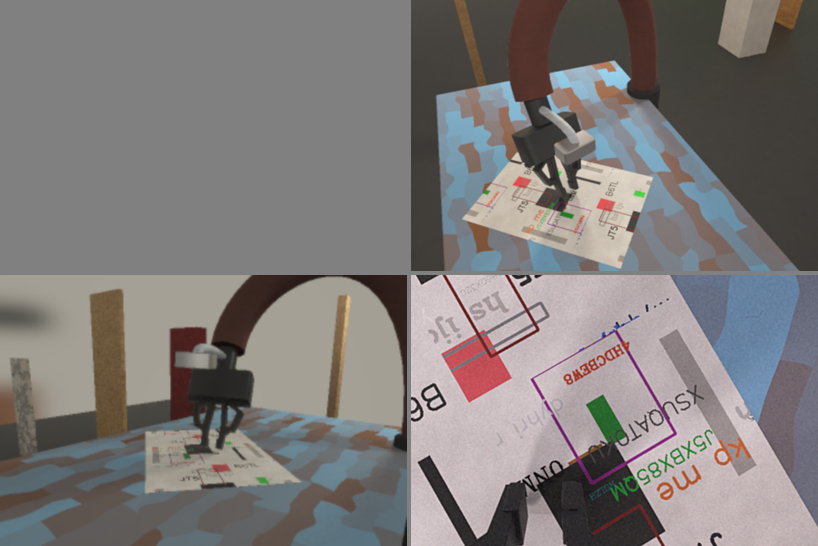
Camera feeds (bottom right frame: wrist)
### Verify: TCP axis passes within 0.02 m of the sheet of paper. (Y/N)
N.

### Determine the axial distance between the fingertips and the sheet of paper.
About 0.027 m.

